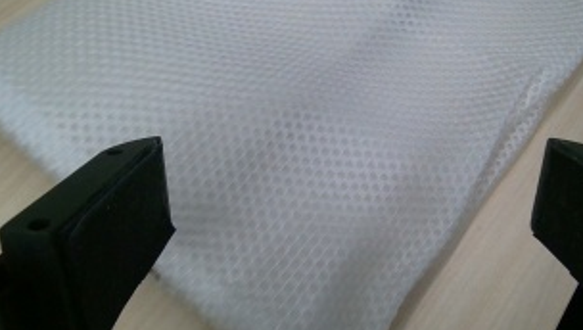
1. What's the camera's distance to point column 493, row 304?
(1) 16 cm
(2) 3 cm
(3) 5 cm
(4) 9 cm
(1)
2. Say how far point column 142, row 261 is from point column 570, row 158.
(1) 16 cm
(2) 29 cm
(3) 52 cm
(4) 9 cm
(4)
3. Point column 116, row 250 is how far from point column 493, row 304?
(1) 14 cm
(2) 43 cm
(3) 30 cm
(4) 20 cm
(1)
4. Along the viewing direction, how far away is point column 227, row 325?
(1) 15 cm
(2) 28 cm
(1)
5. Point column 227, row 325 is how far from point column 459, row 56?
(1) 15 cm
(2) 29 cm
(1)
